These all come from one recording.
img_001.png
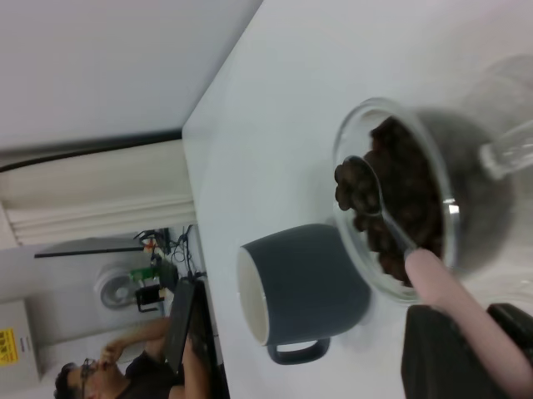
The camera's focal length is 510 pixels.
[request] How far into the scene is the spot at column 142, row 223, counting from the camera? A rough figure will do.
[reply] 40 inches.
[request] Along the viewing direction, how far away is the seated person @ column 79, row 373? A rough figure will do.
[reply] 87 inches.
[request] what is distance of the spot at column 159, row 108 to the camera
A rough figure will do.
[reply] 34 inches.
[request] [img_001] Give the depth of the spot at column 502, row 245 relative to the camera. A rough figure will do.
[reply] 8 inches.
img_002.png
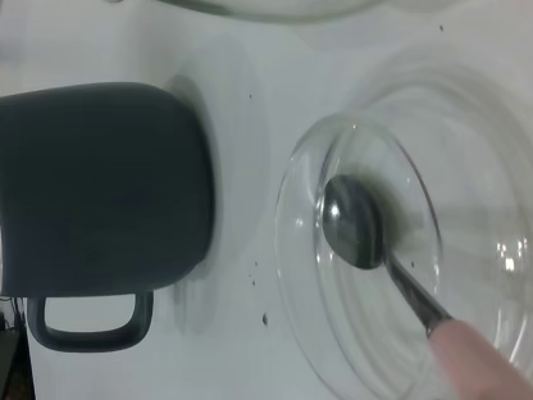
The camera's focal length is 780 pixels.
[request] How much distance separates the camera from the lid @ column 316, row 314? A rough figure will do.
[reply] 10 inches.
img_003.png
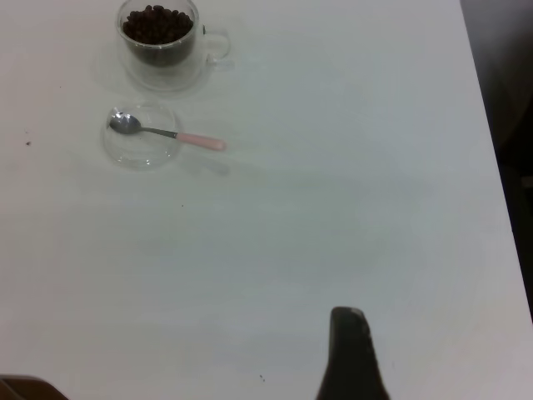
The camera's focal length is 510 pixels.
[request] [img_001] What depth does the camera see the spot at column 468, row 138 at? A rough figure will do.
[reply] 7 inches.
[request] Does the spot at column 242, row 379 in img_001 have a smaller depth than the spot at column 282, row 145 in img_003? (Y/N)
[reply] N.
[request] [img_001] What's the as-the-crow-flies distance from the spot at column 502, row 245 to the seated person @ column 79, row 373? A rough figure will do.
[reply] 91 inches.
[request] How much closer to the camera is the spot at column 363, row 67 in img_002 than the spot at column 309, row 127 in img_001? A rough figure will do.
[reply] 9 inches.
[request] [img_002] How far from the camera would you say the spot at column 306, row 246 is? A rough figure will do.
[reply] 10 inches.
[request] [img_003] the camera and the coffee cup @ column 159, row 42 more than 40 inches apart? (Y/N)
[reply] N.
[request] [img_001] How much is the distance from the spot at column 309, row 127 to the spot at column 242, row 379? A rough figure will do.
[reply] 22 inches.
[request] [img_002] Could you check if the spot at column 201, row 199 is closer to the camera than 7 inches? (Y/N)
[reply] N.
